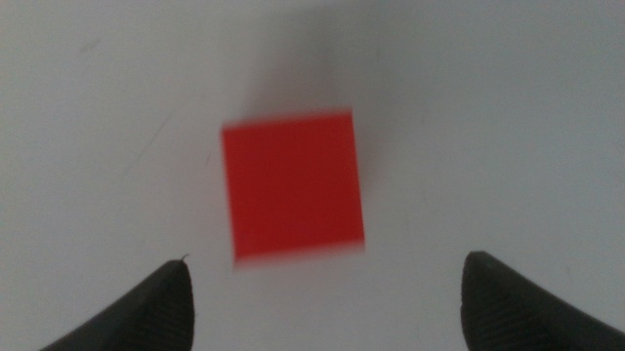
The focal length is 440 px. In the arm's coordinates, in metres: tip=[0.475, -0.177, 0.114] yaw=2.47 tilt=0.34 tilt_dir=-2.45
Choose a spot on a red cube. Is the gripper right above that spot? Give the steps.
Red cube: at (291, 185)
Where the gripper would land: (318, 248)
Gap right in the image ≈ -0.009 m
Gap up in the image ≈ 0.025 m
Image right, in the arm's axes = (cos(yaw), sin(yaw)) = (cos(2.47), sin(2.47)) = (-0.783, 0.622)
Image up, in the arm's axes = (-sin(yaw), cos(yaw)) = (-0.622, -0.783)
Move = gap right × image right + gap up × image up = -0.009 × (-0.783, 0.622) + 0.025 × (-0.622, -0.783) = (-0.009, -0.025) m
Target = tip + move = (0.475, -0.177) + (-0.009, -0.025) = (0.466, -0.202) m
Distance to move = √((-0.009)² + (-0.025)²) = 0.027 m
Lined up (within 0.02 m)? 0.027 ≥ 0.02, so no
